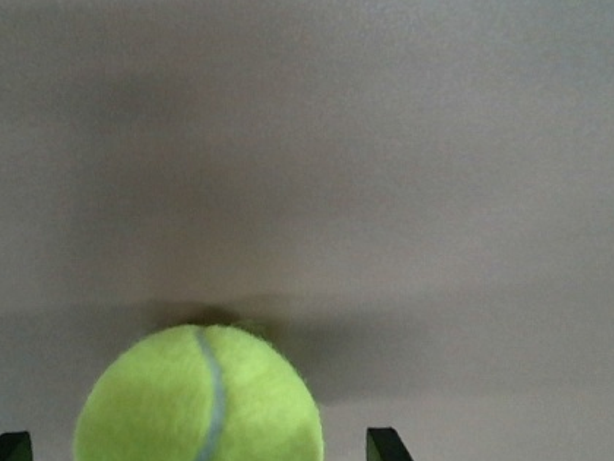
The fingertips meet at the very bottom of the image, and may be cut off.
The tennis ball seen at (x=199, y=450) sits 40 mm from the gripper's fingertips.
